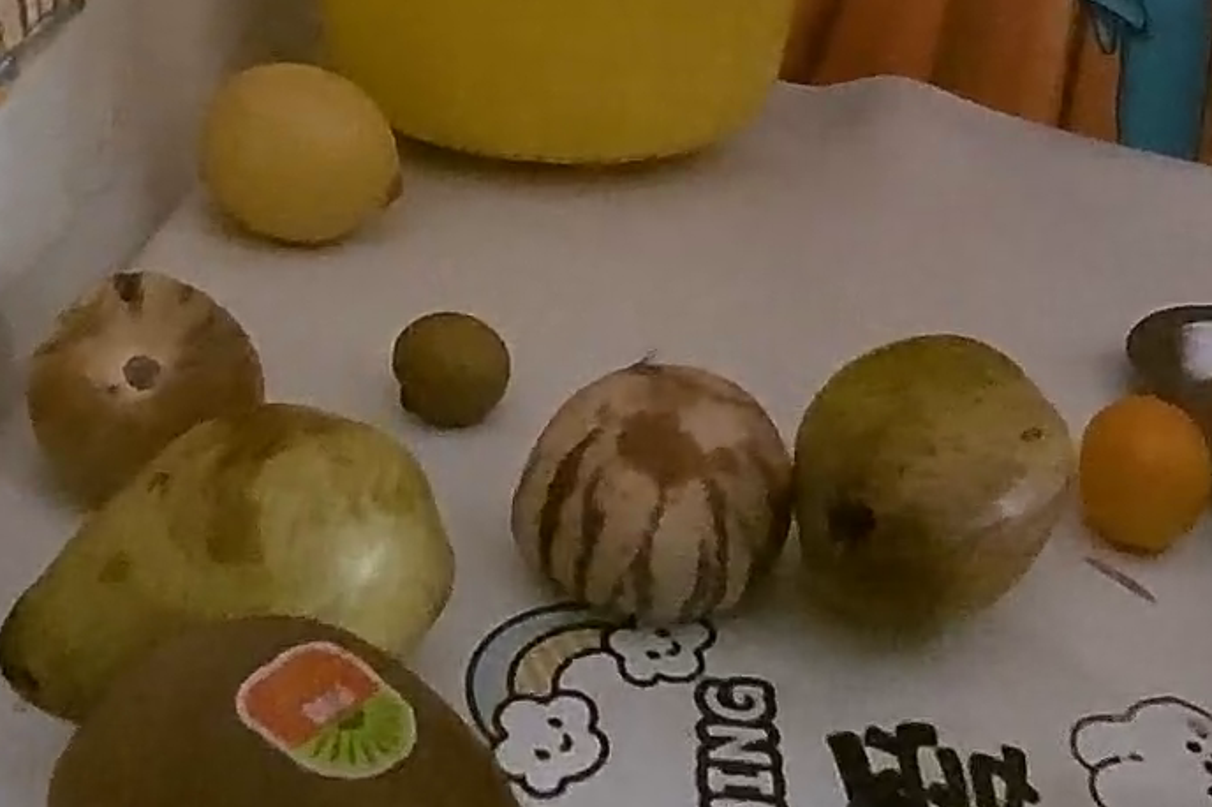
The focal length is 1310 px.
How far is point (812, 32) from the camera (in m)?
0.767
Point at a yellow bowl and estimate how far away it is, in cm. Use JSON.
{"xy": [545, 39], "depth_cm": 39.3}
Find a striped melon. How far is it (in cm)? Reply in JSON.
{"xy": [652, 499], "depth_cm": 22.8}
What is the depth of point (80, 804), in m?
0.159
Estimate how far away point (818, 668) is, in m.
0.238
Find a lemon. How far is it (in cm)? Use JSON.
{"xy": [300, 157], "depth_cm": 37.2}
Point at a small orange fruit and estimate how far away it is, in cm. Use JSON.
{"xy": [1142, 451], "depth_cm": 25.8}
